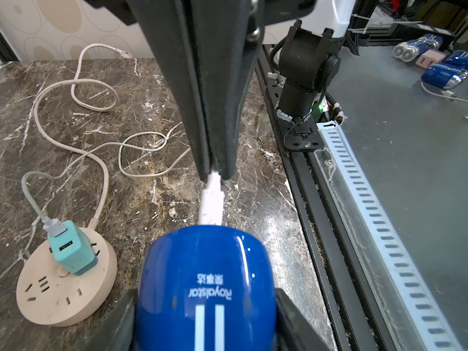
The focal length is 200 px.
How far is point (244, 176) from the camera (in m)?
0.348
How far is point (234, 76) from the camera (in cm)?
7.3
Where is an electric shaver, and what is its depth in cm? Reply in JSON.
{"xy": [207, 252], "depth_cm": 7.7}
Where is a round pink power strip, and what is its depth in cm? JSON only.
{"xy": [64, 291], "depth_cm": 22.7}
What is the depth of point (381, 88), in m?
0.476
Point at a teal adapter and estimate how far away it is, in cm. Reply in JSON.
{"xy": [71, 247], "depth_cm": 20.7}
